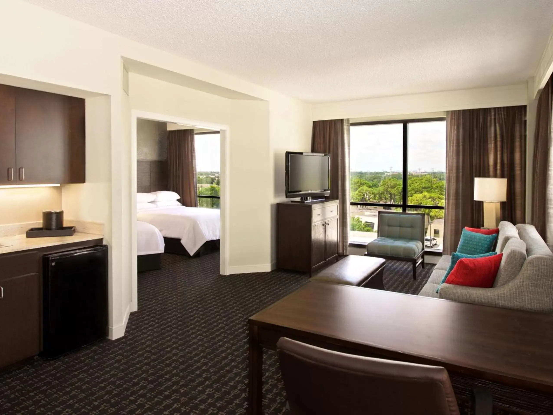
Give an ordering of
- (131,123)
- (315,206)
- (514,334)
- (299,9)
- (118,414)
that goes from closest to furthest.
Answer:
1. (514,334)
2. (118,414)
3. (299,9)
4. (131,123)
5. (315,206)

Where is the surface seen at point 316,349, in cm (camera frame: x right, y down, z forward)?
(11, 38, 108)

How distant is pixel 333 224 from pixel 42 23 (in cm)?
441

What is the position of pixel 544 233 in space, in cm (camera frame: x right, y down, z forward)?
(248, 24, 374)

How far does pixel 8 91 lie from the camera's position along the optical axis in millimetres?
2810

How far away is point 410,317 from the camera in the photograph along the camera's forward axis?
65.2 inches

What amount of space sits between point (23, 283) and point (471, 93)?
5494 millimetres

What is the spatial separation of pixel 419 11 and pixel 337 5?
1.95ft

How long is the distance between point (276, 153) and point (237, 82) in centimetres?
119

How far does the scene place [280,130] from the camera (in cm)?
560

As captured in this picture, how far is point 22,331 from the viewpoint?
108 inches

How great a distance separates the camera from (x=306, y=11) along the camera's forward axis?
282 cm

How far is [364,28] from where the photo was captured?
3.14 meters

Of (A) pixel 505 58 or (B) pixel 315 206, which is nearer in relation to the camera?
(A) pixel 505 58

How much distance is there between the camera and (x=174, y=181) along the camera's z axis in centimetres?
861

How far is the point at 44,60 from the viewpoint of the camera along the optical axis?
107 inches

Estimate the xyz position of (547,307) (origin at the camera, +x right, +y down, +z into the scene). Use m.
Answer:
(1.48, 0.54, 2.20)

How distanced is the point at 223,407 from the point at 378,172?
487 cm

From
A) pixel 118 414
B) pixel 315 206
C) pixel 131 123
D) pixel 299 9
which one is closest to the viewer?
pixel 118 414

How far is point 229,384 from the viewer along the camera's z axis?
8.44ft

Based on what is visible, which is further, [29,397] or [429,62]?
[429,62]

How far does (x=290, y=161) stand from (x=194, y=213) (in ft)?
6.85

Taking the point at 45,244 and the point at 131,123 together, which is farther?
the point at 131,123
